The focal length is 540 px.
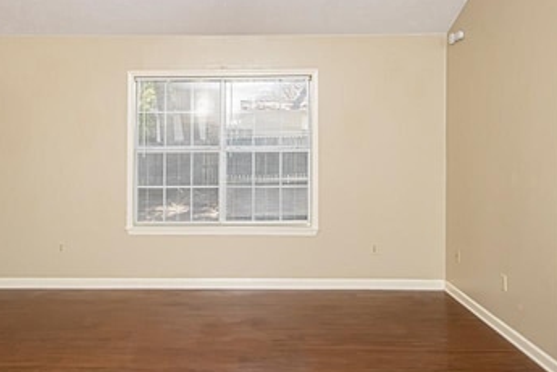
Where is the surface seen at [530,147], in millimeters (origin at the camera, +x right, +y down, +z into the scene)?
(1649, -268, 3771)

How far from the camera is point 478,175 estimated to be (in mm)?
4560

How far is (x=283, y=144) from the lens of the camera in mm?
5215

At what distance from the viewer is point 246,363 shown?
11.6 ft

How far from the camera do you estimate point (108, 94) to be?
487 centimetres

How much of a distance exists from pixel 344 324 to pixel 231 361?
1.12 metres

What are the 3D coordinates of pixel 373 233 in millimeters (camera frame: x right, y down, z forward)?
(867, 428, 5234)

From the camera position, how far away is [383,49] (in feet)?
16.7

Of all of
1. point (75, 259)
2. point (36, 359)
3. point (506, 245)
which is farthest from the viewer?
point (75, 259)

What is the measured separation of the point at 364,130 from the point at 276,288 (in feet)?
5.57

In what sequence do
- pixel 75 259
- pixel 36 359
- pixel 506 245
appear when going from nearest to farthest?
pixel 36 359 < pixel 506 245 < pixel 75 259

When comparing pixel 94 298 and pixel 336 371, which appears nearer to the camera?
pixel 336 371

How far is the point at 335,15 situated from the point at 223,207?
2.07m

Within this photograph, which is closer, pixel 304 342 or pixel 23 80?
pixel 304 342

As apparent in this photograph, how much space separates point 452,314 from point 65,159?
11.9ft

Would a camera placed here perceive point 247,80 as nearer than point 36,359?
No

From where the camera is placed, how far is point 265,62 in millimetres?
5013

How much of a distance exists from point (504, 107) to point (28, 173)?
4.09 metres

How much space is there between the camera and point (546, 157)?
3594 mm

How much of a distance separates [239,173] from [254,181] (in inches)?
6.3

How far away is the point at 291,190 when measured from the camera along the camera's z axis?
17.3ft

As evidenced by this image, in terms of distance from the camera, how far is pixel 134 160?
197 inches

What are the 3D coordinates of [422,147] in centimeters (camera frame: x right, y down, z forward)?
(132, -37, 520)
